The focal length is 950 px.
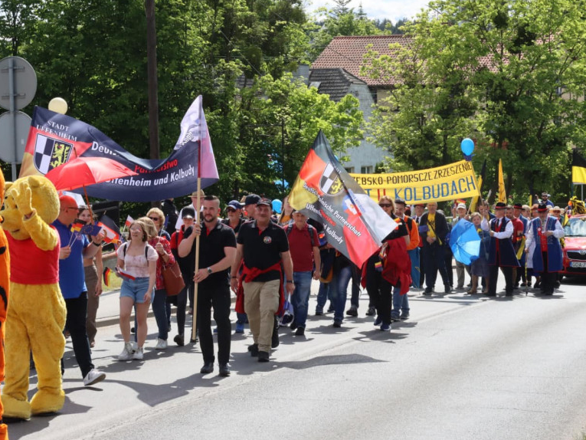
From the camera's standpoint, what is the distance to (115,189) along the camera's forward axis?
11089 mm

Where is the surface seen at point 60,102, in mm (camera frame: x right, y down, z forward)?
(-3215, -1624, 12992)

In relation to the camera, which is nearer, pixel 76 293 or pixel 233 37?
pixel 76 293

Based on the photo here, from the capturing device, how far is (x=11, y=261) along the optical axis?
7663mm

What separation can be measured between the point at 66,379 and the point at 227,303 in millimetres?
1808

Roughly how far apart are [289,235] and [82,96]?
17.8 meters

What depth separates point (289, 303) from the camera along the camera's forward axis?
46.7 ft

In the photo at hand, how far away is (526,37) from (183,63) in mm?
19535

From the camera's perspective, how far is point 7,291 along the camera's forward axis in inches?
251

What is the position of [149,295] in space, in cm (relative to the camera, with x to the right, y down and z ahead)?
(-161, 85, 1056)

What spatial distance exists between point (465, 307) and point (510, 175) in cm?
2803

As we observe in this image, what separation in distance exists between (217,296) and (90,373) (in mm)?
1617

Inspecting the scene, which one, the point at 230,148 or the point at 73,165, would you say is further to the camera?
the point at 230,148

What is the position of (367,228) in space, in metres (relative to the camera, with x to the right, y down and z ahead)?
(0.96, 0.10, 12.24)

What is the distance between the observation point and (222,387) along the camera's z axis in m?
9.14

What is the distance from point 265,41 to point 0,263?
35.8 metres

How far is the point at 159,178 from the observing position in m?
11.2

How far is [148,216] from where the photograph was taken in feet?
40.2

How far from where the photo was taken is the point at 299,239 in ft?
44.0

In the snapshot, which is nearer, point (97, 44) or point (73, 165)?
point (73, 165)

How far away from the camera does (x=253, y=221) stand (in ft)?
35.2

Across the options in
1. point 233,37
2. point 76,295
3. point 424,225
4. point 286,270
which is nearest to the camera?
point 76,295

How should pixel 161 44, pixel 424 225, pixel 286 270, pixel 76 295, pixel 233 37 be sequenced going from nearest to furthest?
pixel 76 295, pixel 286 270, pixel 424 225, pixel 161 44, pixel 233 37
